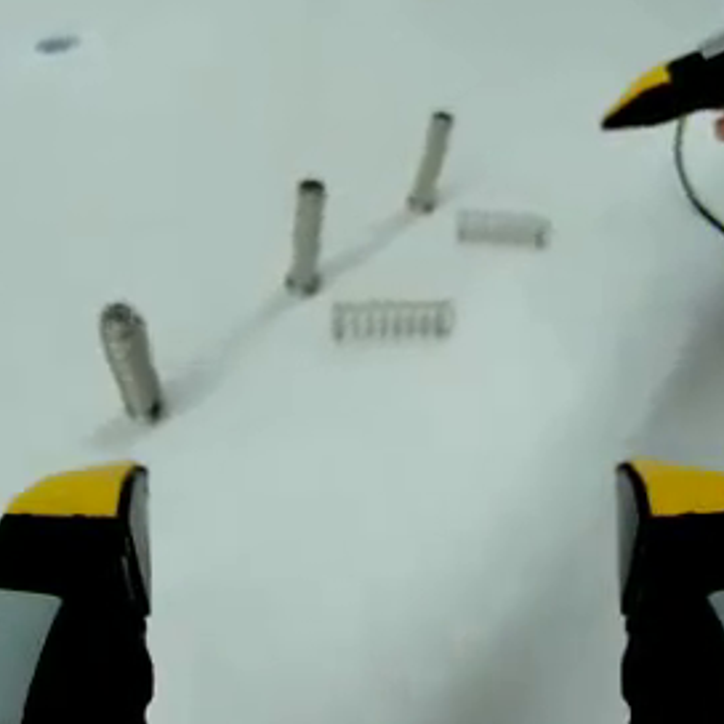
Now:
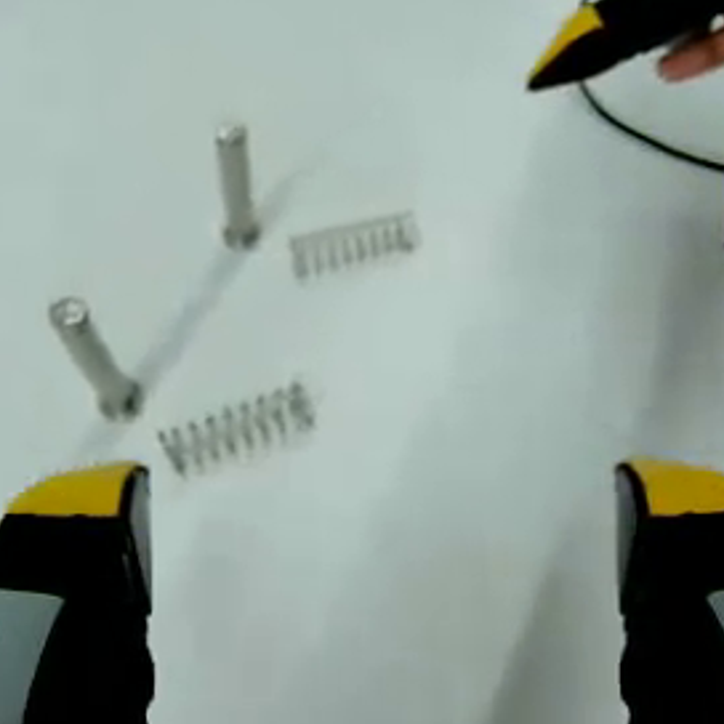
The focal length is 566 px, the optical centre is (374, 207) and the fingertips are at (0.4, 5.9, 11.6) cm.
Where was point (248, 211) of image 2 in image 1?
[432, 186]
